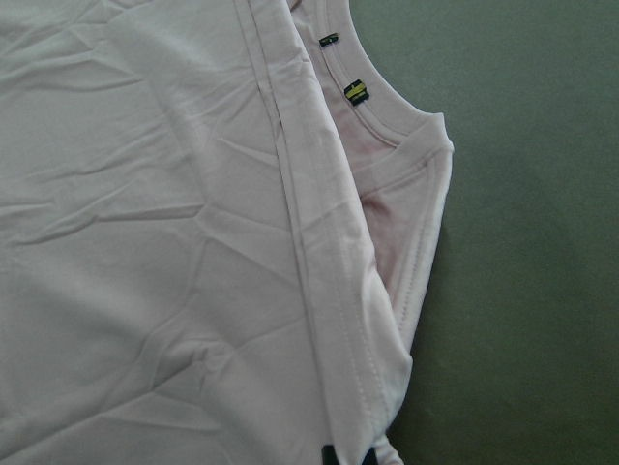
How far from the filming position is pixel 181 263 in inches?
10.26

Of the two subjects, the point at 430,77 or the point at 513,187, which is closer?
the point at 513,187

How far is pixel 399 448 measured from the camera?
20.8 cm

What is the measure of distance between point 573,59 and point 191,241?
244 mm

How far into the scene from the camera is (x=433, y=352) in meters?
0.219

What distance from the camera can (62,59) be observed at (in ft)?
1.109

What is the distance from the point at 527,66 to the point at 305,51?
0.134 metres

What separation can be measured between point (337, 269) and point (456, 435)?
0.308 ft

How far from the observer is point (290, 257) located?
24.6 centimetres

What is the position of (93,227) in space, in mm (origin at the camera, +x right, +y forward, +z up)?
(-137, 281, 2)

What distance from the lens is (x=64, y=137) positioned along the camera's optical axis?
0.311m

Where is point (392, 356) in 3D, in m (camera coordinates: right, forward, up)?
(0.034, 0.184, -0.052)

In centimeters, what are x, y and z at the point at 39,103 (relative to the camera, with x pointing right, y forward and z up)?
(-19.9, 32.7, 9.4)

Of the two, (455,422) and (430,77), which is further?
(430,77)

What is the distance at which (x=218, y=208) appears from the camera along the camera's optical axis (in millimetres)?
268

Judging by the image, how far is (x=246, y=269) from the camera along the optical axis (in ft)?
0.821

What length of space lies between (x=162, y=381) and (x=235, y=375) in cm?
4.2

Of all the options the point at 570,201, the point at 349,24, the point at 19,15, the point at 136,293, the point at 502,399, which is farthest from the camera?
the point at 19,15

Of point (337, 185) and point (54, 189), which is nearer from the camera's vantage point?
point (337, 185)

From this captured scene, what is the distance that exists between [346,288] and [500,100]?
147mm

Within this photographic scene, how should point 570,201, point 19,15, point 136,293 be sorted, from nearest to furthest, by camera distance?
point 570,201
point 136,293
point 19,15

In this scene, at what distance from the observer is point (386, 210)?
0.244 m

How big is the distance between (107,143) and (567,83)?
0.286 m
